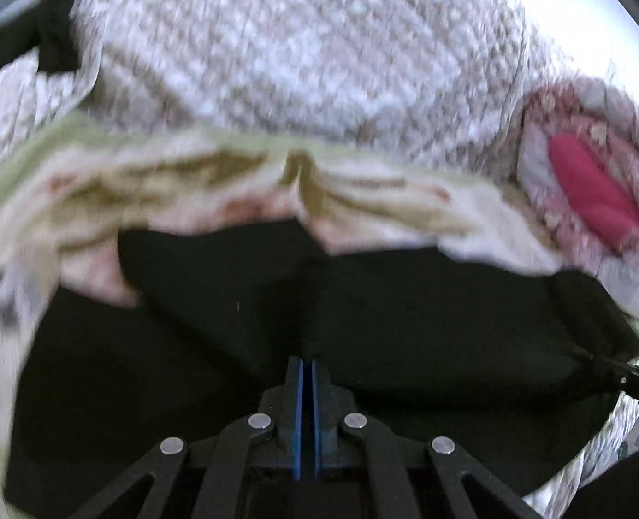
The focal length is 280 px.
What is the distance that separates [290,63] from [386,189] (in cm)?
25.4

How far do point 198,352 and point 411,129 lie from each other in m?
0.483

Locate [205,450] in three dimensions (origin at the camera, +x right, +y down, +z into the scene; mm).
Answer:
(-32, 54, 63)

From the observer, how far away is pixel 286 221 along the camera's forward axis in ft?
0.798

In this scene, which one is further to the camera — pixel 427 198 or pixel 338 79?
pixel 338 79

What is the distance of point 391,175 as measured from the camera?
360mm

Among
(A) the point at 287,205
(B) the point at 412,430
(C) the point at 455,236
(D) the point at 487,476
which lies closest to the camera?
(D) the point at 487,476

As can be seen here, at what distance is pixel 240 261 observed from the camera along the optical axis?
19.3 centimetres

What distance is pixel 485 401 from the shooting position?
0.486 ft

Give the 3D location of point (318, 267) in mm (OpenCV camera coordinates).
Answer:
(0, 6, 199)

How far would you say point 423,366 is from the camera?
15.6cm

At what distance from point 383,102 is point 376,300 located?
37.1 cm

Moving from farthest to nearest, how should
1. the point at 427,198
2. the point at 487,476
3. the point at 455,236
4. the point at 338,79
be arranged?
the point at 338,79
the point at 427,198
the point at 455,236
the point at 487,476

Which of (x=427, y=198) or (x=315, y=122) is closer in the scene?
(x=427, y=198)

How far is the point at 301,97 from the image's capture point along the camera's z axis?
39.4 cm

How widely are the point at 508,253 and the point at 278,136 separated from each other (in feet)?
1.189

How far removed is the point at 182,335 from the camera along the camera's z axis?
14.6 cm

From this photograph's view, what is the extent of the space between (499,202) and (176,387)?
50.1cm

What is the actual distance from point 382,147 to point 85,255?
1.530 feet

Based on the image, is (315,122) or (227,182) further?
(315,122)

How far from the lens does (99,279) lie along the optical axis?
0.532 feet

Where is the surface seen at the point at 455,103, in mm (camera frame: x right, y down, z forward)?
(256, -301, 432)

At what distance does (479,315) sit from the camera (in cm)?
20.3
